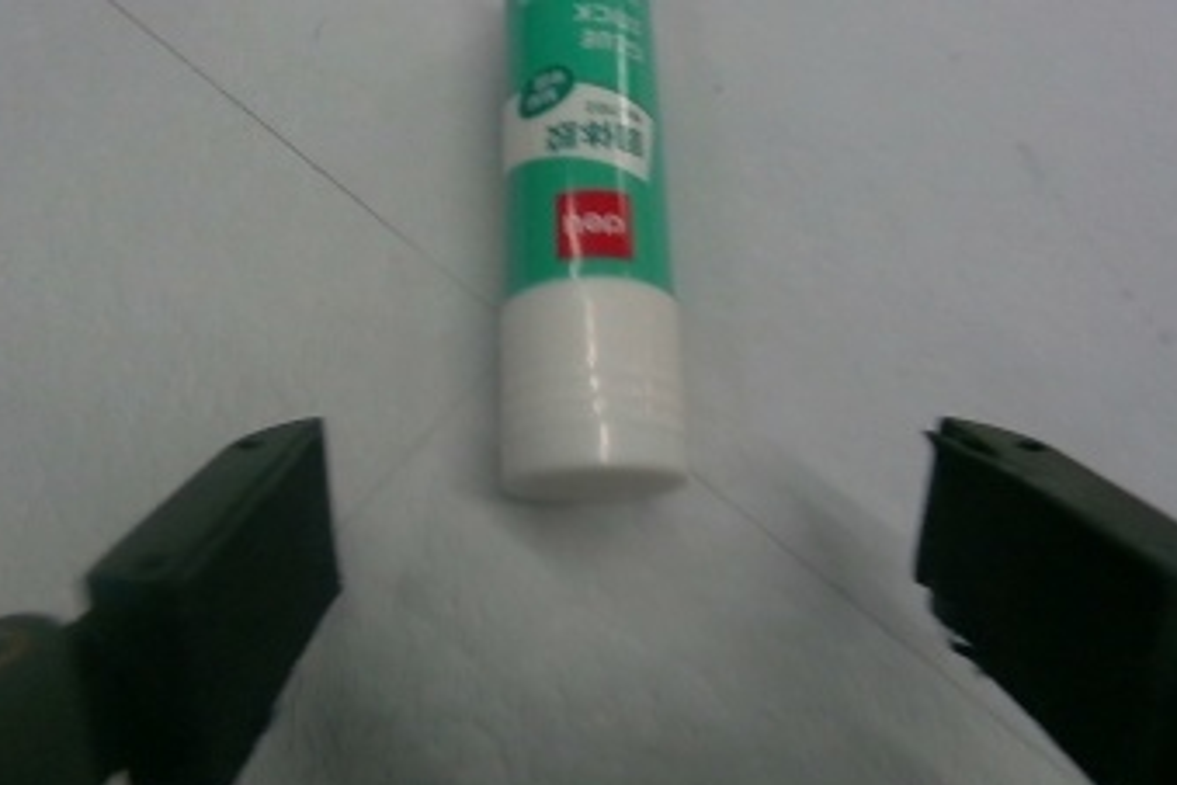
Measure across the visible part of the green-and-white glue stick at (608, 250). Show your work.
Real size ≈ 2.2 cm
Edge pixels: (512, 250), (668, 250)
Size in the image = 668 − 512 = 156 px
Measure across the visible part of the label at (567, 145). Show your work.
Real size ≈ 2.3 cm
Edge pixels: (504, 148), (660, 143)
Size in the image = √((660 − 504)² + (148 − 143)²) = 156 px
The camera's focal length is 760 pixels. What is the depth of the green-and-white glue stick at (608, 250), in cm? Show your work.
Depth = focal length × real size ÷ size in the image = 760 × 2.2 ÷ 156 = 10.7 cm
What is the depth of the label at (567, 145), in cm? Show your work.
Depth = focal length × real size ÷ size in the image = 760 × 2.3 ÷ 156 = 11.2 cm
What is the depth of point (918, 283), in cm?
12.9
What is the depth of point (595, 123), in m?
0.11
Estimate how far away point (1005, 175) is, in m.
0.14
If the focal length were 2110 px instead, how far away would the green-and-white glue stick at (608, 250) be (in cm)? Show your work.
Depth = focal length × real size ÷ size in the image = 2110 × 2.2 ÷ 156 = 29.8 cm
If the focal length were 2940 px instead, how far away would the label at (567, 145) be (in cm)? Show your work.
Depth = focal length × real size ÷ size in the image = 2940 × 2.3 ÷ 156 = 43.3 cm
